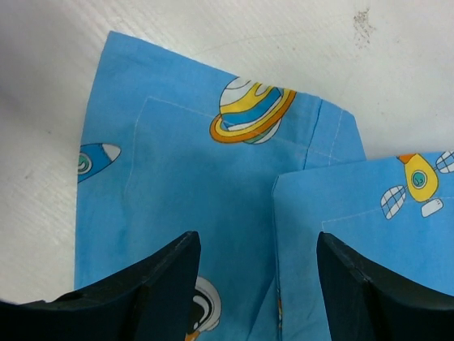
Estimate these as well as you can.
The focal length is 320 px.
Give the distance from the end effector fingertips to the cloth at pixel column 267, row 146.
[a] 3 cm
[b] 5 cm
b

